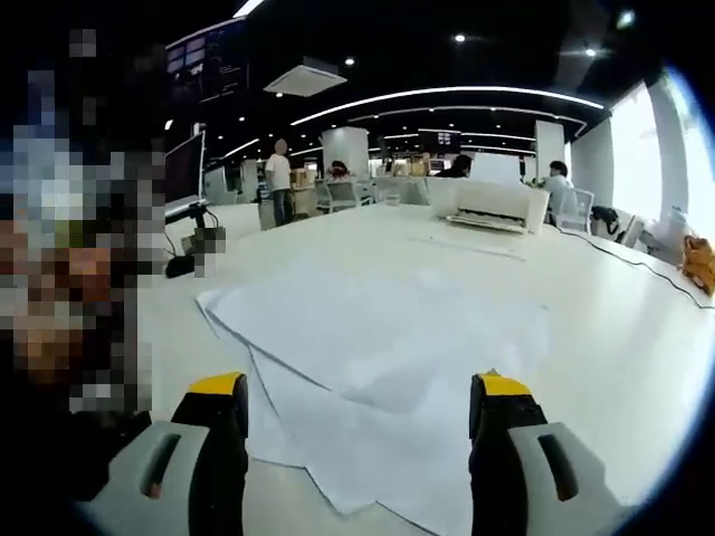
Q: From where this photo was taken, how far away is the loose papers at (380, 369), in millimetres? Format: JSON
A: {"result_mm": 178}
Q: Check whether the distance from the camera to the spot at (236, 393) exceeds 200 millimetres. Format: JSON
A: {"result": false}
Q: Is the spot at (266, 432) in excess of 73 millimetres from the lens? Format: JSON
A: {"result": true}
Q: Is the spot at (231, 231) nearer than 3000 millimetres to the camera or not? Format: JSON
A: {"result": true}
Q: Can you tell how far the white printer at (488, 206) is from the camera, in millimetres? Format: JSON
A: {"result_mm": 675}
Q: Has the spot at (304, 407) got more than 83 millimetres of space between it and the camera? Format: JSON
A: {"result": true}
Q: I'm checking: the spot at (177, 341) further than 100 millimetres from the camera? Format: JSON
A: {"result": true}
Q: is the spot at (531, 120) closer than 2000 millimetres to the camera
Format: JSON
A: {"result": false}
